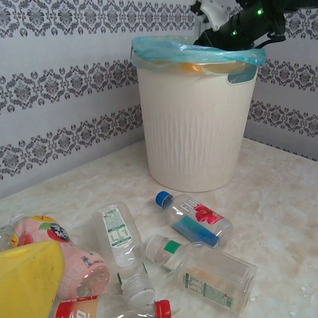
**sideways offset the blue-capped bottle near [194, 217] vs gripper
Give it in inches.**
Roughly 0.1 inches right.

